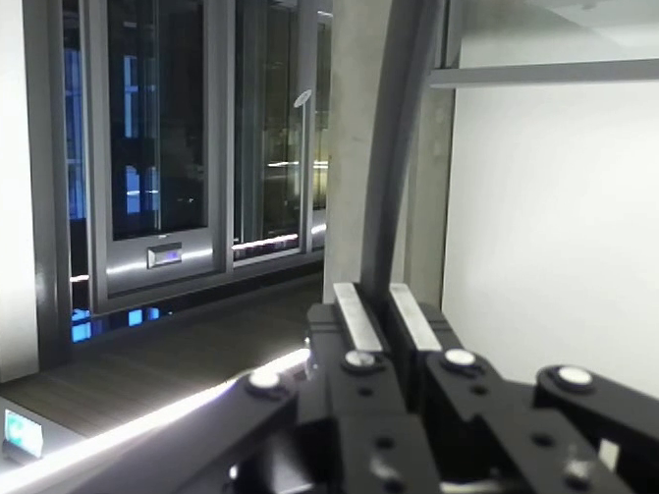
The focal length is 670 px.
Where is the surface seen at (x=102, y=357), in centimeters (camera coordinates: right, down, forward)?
(-166.3, 81.5, 475.4)

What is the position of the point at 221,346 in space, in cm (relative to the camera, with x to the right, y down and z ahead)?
(-85.4, 77.8, 519.9)

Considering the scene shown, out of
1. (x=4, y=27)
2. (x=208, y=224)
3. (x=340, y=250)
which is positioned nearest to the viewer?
(x=340, y=250)

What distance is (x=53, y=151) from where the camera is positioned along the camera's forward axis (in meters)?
4.385

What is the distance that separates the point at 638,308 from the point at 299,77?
5.534 m

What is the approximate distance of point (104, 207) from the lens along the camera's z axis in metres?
5.150

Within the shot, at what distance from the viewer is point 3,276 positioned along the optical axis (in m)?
3.951

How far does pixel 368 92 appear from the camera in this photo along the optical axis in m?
1.984

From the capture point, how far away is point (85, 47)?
15.671 feet

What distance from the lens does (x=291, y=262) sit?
730.4cm

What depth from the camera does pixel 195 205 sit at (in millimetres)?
6156

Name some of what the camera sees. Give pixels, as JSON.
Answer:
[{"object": "dark rod", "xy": [403, 113]}]

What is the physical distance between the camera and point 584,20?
1.844m

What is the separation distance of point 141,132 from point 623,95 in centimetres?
446.0

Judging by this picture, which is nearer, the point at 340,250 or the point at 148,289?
the point at 340,250

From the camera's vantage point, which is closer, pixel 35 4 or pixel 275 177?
pixel 35 4

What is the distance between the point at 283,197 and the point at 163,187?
1629mm

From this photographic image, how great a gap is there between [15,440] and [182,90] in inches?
142.39
